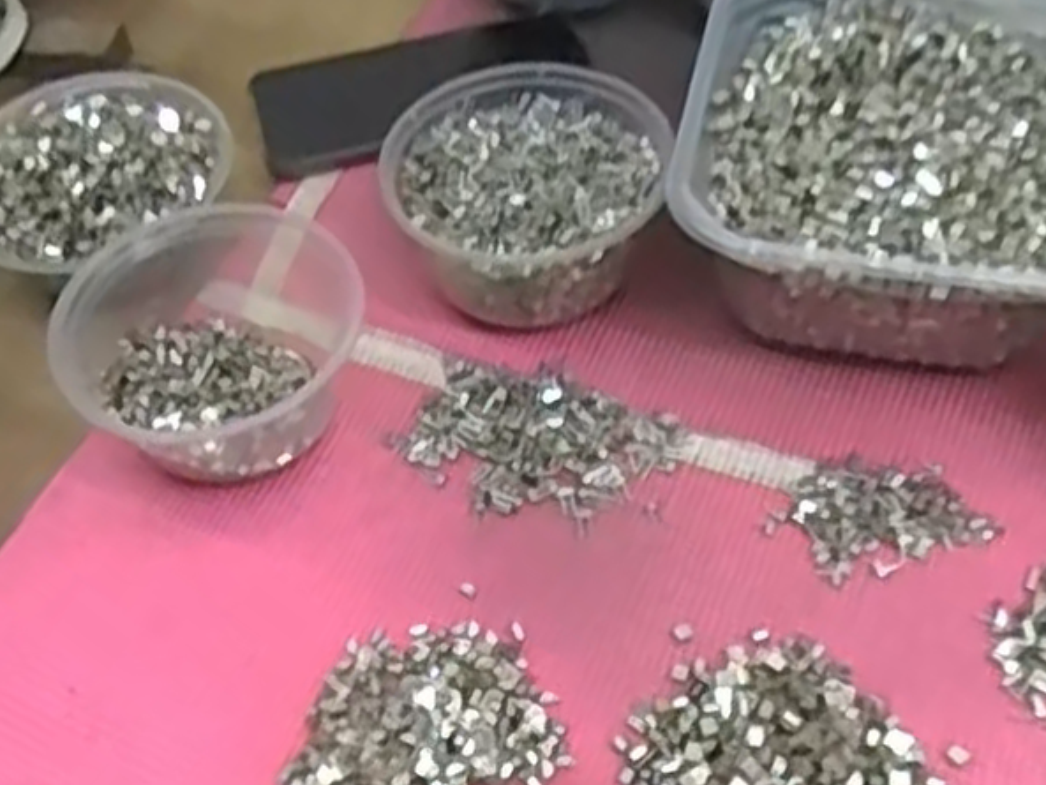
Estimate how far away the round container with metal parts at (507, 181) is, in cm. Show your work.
Endpoints: (378, 190), (663, 190)
True size: about 12.0 cm
Size in pixels = 663 - 378 = 285 px
Focal length: about 1230 px
Depth = focal length * true size / size in pixels = 1230 * 12.0 / 285 = 51.8 cm
